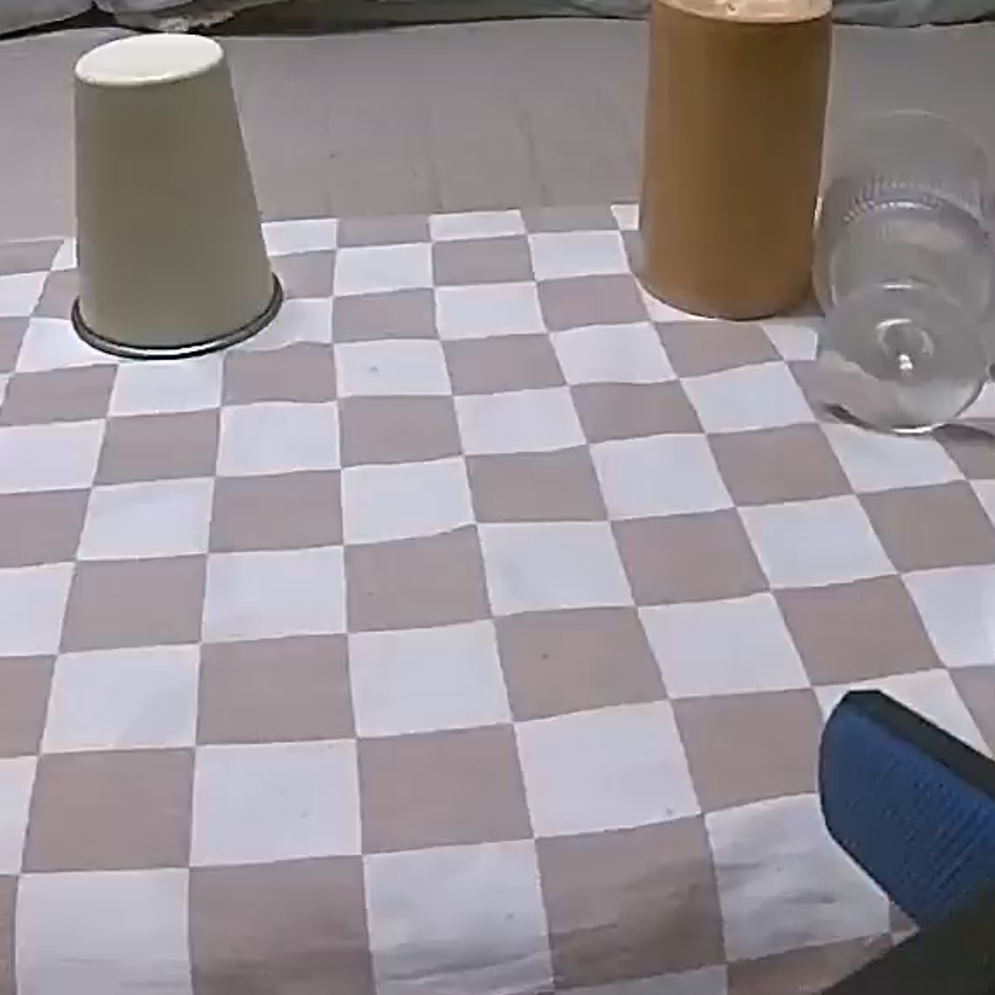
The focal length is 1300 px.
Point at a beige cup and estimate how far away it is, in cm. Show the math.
Pixel: (166, 211)
Endpoints: (177, 33), (177, 359)
Apparent span = 359 − 33 = 326 px
True span ≈ 12.3 cm
Depth = focal length × true span ÷ apparent span = 1300 × 12.3 ÷ 326 = 49.0 cm
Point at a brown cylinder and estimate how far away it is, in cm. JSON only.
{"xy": [738, 146], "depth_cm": 45.6}
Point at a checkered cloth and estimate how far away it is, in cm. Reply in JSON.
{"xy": [222, 623], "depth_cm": 35.9}
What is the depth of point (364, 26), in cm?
108.2
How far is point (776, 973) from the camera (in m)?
0.257
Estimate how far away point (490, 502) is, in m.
0.401
